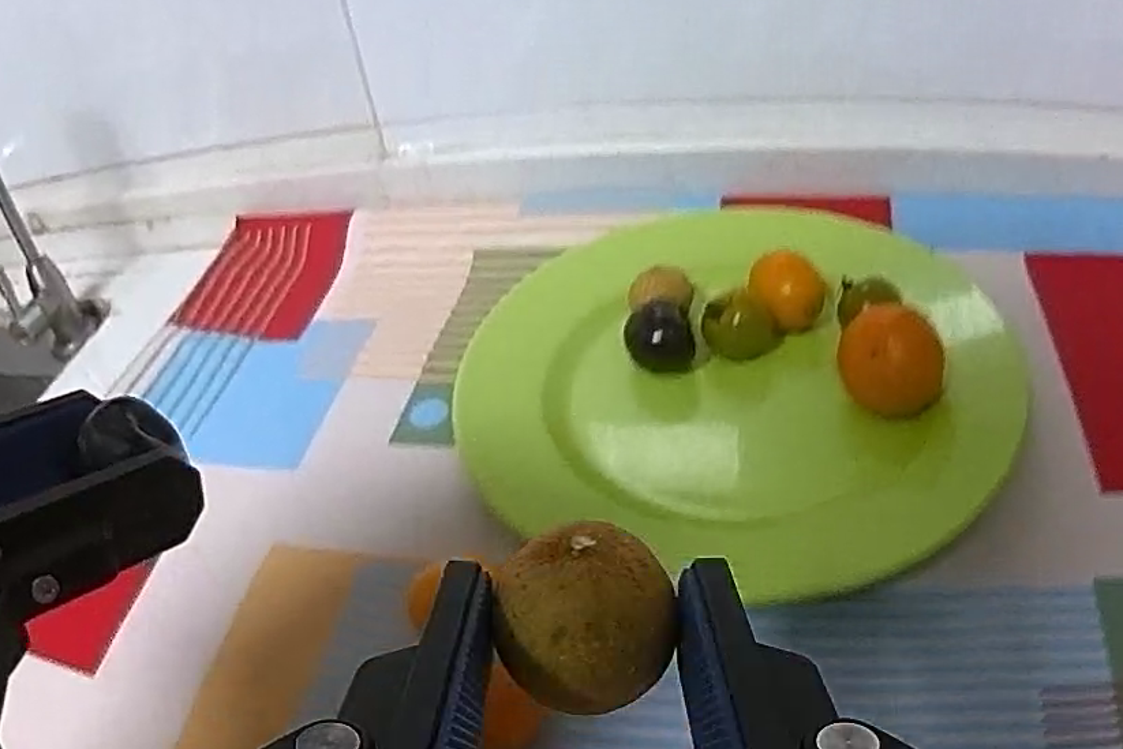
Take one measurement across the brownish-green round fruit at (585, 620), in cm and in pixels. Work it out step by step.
Physical span ≈ 2.7 cm
Endpoints: (578, 523), (593, 715)
Span in the image = √((593 - 578)² + (715 - 523)²) = 193 px
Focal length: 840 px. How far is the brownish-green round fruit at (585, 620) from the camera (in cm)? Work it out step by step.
Depth = focal length · physical span / span in the image = 840 · 2.7 / 193 = 11.8 cm
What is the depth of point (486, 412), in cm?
31.6
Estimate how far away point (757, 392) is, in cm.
32.2
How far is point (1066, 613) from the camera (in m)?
0.23
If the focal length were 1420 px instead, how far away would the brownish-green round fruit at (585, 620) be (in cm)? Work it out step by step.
Depth = focal length · physical span / span in the image = 1420 · 2.7 / 193 = 19.9 cm
